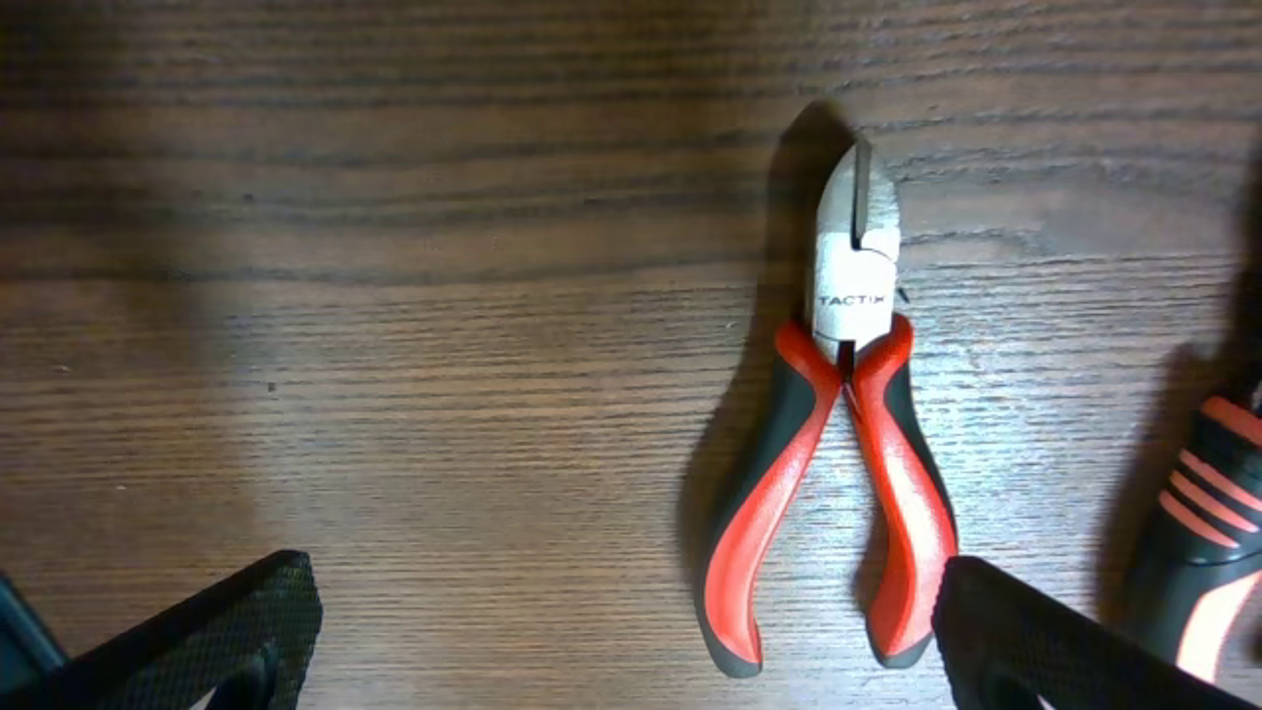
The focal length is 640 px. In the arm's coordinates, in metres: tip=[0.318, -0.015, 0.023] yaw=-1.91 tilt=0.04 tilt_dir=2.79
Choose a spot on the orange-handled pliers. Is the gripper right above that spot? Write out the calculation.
Orange-handled pliers: pixel (848, 357)
Spot straight below the gripper: (625, 453)
Gap right in the picture ≈ 0.036 m
Gap up in the picture ≈ 0.027 m
Picture right, in the arm's axes = (cos(yaw), sin(yaw)) = (cos(-1.91), sin(-1.91)) = (-0.333, -0.943)
Picture up, in the arm's axes = (-sin(yaw), cos(yaw)) = (0.943, -0.333)
Move = gap right × picture right + gap up × picture up = 0.036 × (-0.333, -0.943) + 0.027 × (0.943, -0.333) = (0.013, -0.043) m
Goal = tip + move = (0.318, -0.015) + (0.013, -0.043) = (0.331, -0.058) m
Distance to move = √(0.013² + (-0.043)²) = 0.045 m
Lined up (within 0.02 m)? 0.045 ≥ 0.02, so no
